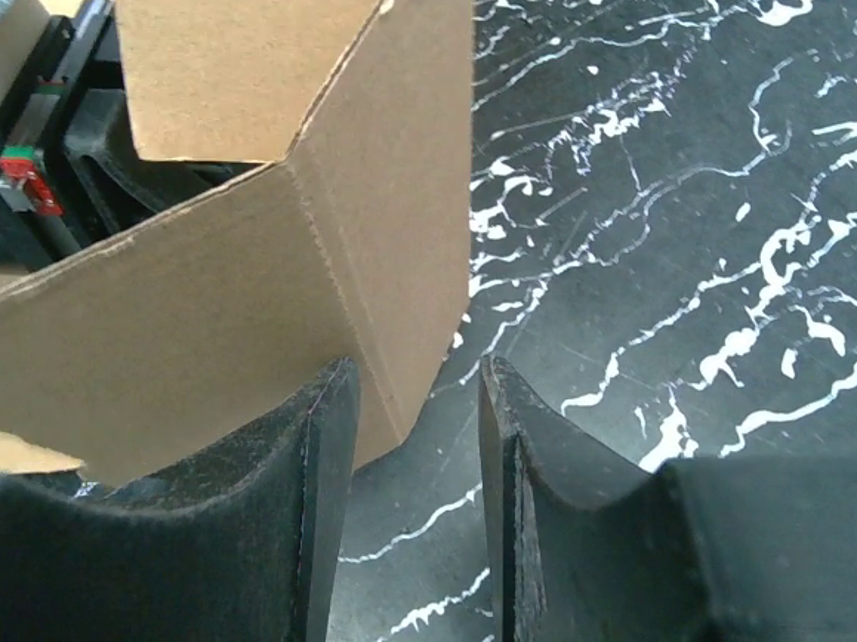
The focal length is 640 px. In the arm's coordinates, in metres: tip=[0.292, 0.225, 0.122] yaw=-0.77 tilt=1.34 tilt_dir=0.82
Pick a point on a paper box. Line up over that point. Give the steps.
Paper box: at (234, 287)
Where the gripper would land: (453, 465)
Error right in the image ~ -0.026 m
Error up in the image ~ 0.001 m
Image right, in the arm's axes = (cos(yaw), sin(yaw)) = (cos(-0.77), sin(-0.77)) = (0.718, -0.696)
Image up, in the arm's axes = (-sin(yaw), cos(yaw)) = (0.696, 0.718)
Move = error right * image right + error up * image up = -0.026 * (0.718, -0.696) + 0.001 * (0.696, 0.718) = (-0.018, 0.019) m
Goal = tip + move = (0.292, 0.225) + (-0.018, 0.019) = (0.274, 0.244) m
Length of the move = sqrt((-0.018)**2 + 0.019**2) = 0.026 m
Lined up before moving (within 0.02 m)? 0.026 >= 0.02, so no
